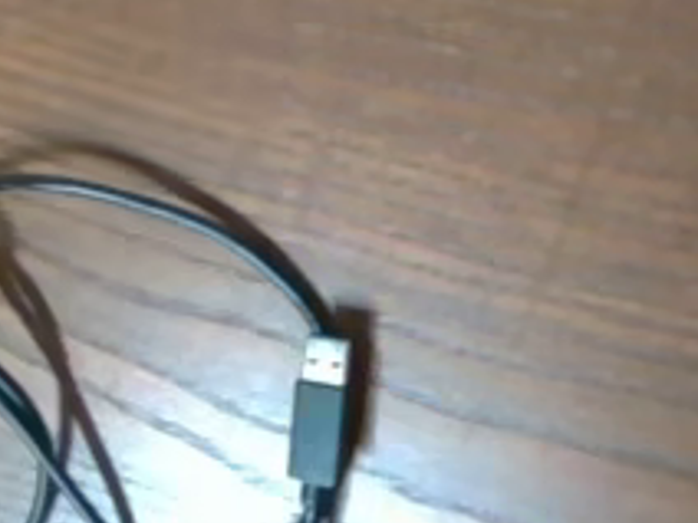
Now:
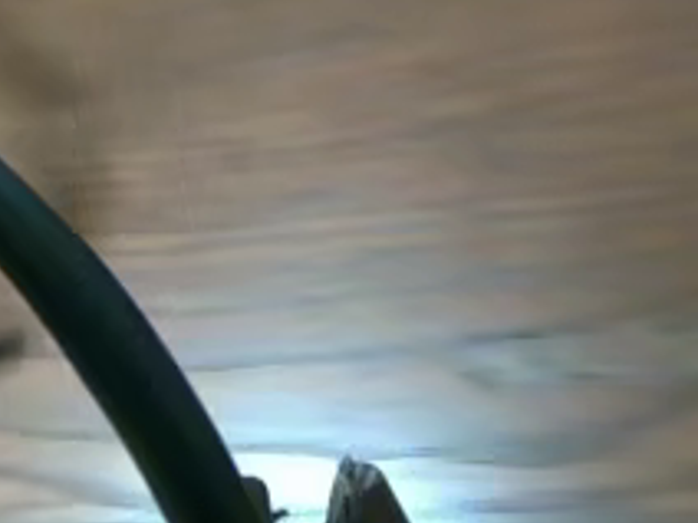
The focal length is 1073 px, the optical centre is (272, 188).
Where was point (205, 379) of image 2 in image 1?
[451, 421]
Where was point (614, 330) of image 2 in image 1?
out of view
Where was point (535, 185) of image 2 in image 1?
out of view
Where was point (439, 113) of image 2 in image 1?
out of view
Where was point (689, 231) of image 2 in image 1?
out of view
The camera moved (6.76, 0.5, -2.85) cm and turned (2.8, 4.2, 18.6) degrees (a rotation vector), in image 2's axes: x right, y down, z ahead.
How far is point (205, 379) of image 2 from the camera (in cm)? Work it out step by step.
In image 1: (451, 421)
Lens distortion: small
Corrected for the turn = (451, 421) rotated by (-2.8, -4.2, -18.6) degrees = (447, 416)
Disparity in x = 447 − 205 = 242 px
Pixels from centre = 447 − 272 = 175 px
Depth = (focal length × move right − pixels from centre × move ahead) ÷ disparity = (1073 × 6.76 − 175 × (-2.85)) ÷ 242 = (7253.48 − (-498.75)) ÷ 242 = 7752.23 ÷ 242 = 32.0 cm
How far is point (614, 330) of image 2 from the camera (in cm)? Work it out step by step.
In image 1: out of view, so can't triangulate
Estimated depth ≈ 29.2 cm
